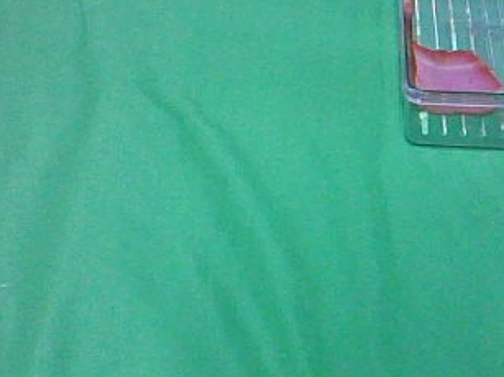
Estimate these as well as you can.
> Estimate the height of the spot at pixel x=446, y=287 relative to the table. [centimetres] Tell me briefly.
Relative to the table, the height of the spot at pixel x=446, y=287 is 0.0cm.
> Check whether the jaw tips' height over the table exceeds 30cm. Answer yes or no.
No.
